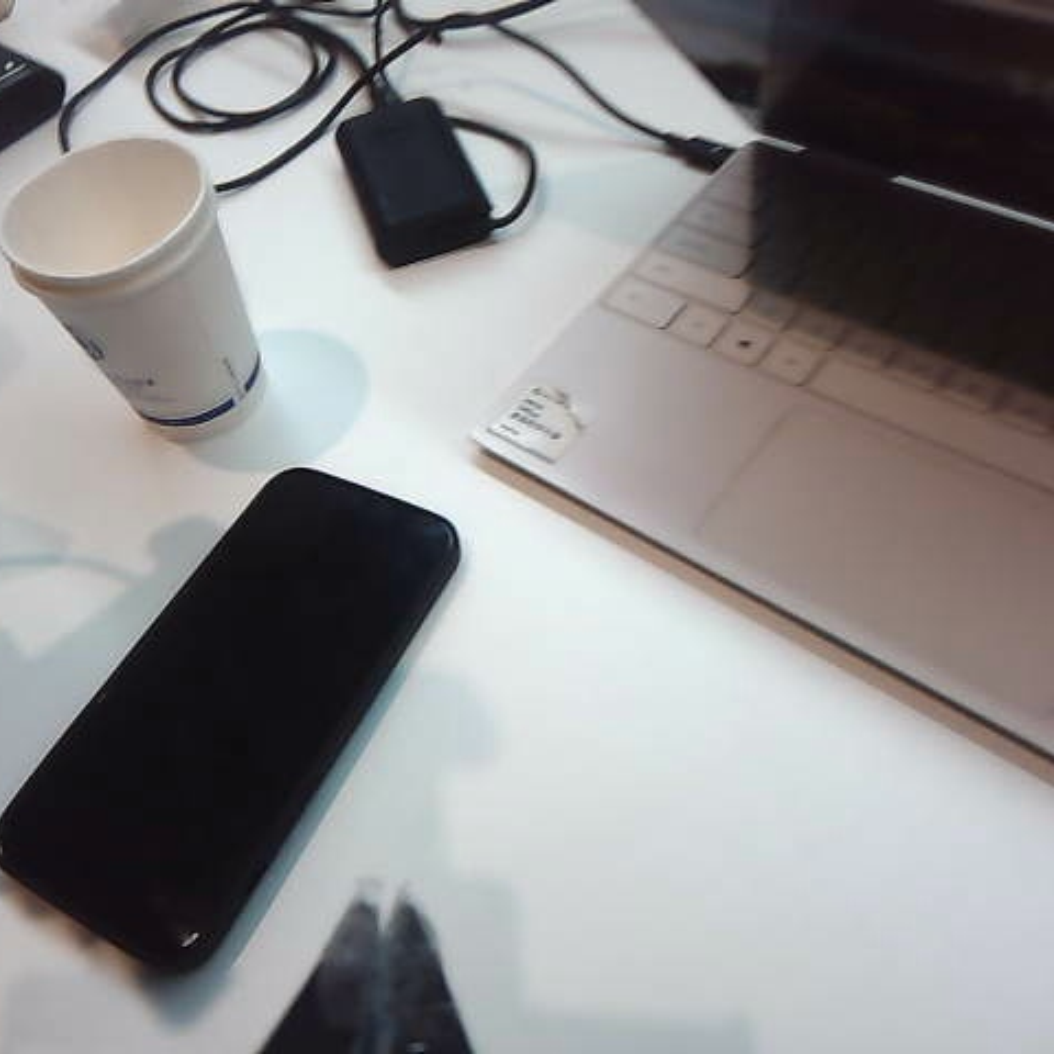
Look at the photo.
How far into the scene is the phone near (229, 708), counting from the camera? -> I'd say 0.311 metres.
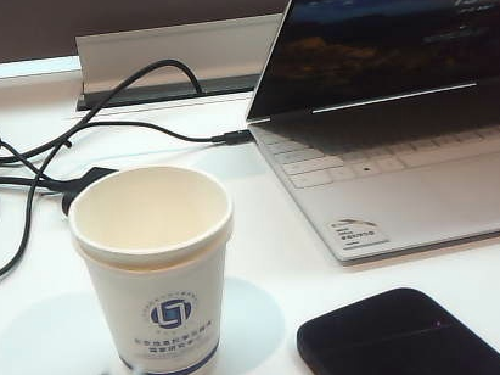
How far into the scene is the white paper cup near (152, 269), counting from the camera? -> I'd say 0.222 metres.
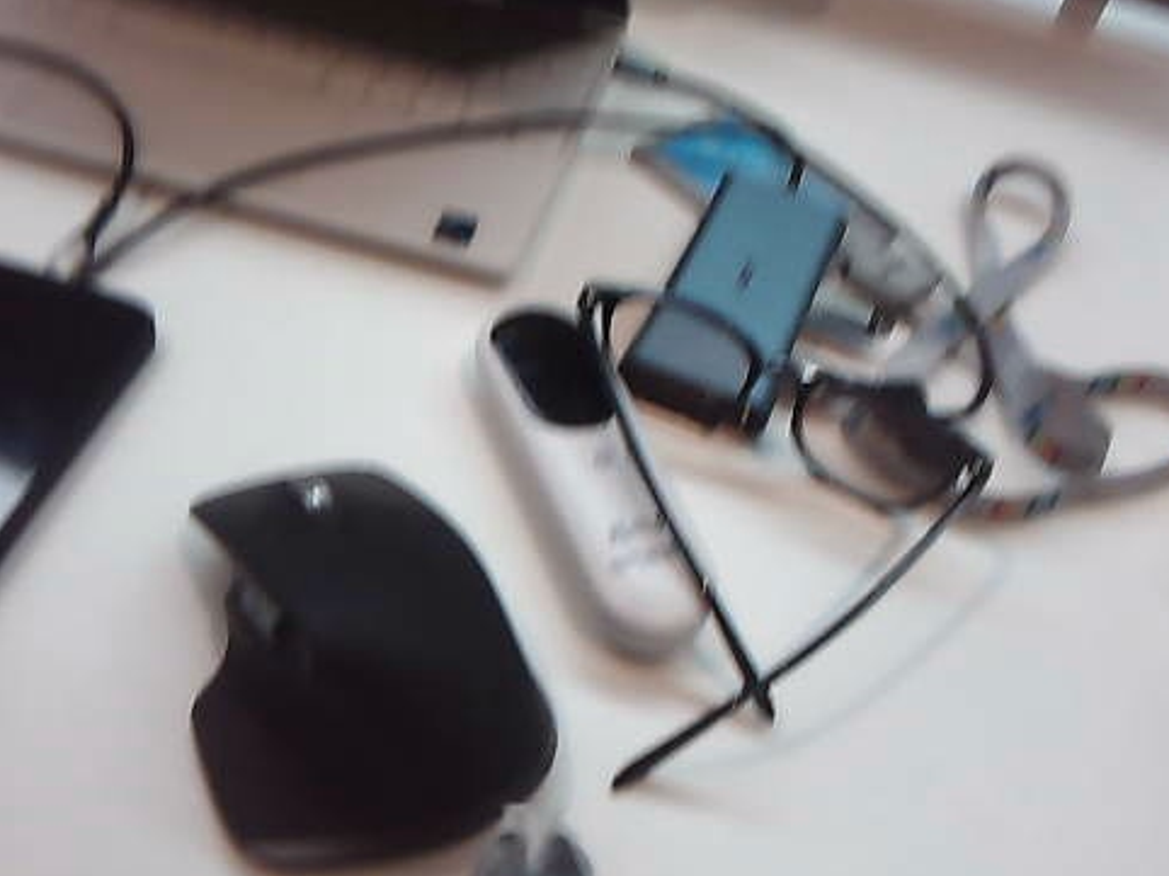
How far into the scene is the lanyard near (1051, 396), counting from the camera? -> I'd say 0.404 metres.
